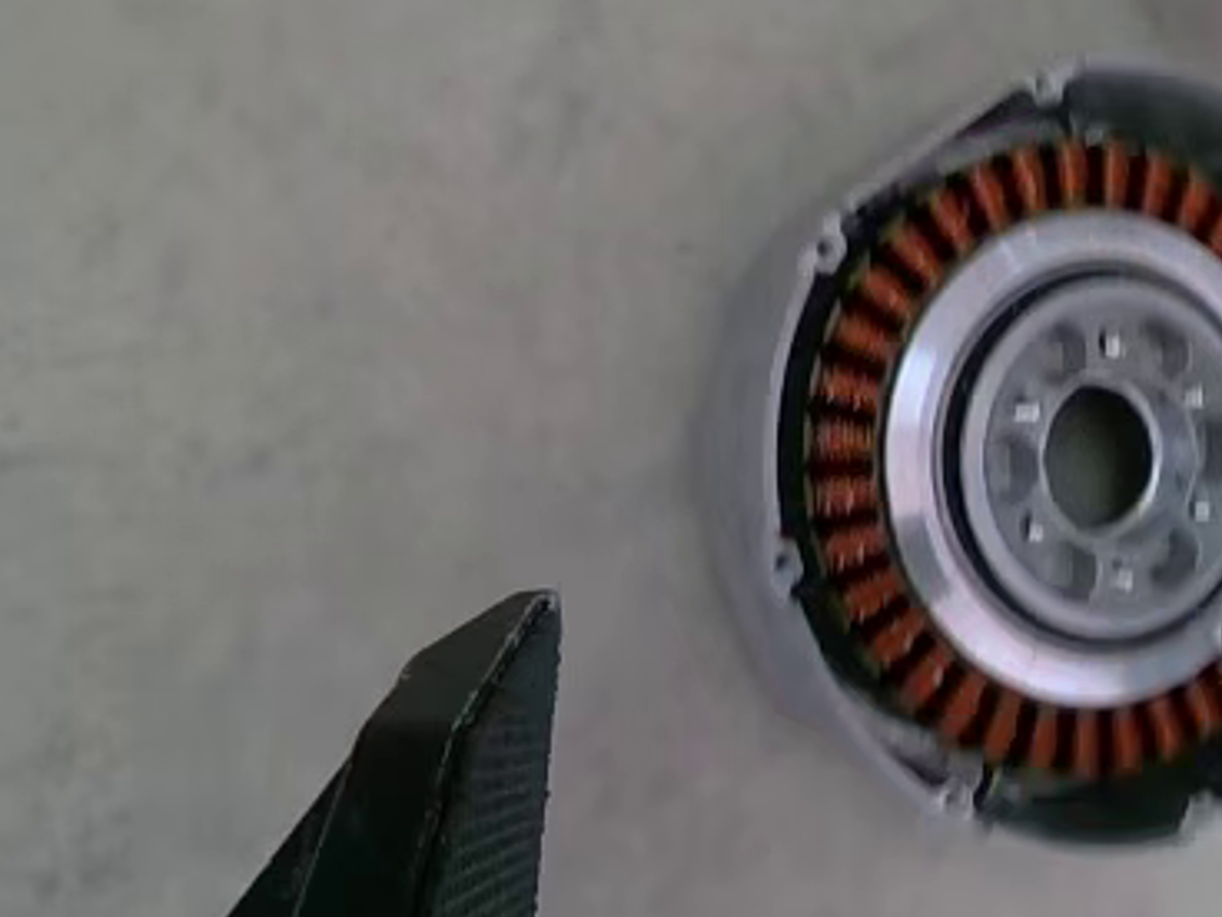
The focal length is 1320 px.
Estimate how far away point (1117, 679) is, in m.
0.161
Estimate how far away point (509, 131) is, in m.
0.163
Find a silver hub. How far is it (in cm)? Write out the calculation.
Position in the image: (1084, 450)
Opposite edges: (1092, 214), (1092, 706)
Span in the image = 706 - 214 = 492 px
Physical span ~ 6.0 cm
Distance from the camera = focal length * physical span / span in the image = 1320 * 6.0 / 492 = 16.1 cm
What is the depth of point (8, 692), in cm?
14.0
